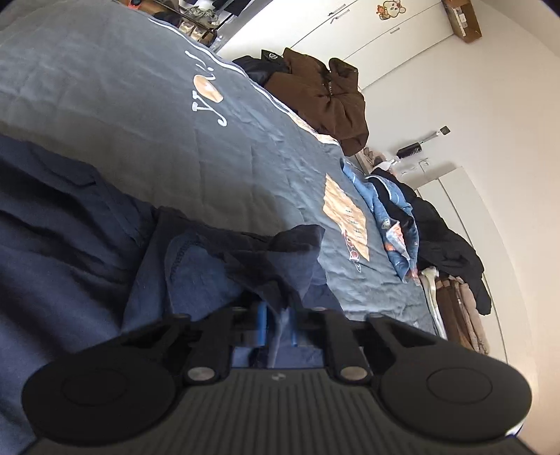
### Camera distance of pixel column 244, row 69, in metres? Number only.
0.907

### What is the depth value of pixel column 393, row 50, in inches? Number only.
64.1

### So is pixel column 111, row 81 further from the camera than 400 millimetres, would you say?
No.

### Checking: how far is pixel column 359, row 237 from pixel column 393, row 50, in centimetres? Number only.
203.4

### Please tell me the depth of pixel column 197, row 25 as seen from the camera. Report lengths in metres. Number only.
1.387

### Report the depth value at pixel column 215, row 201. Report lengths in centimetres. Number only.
28.5

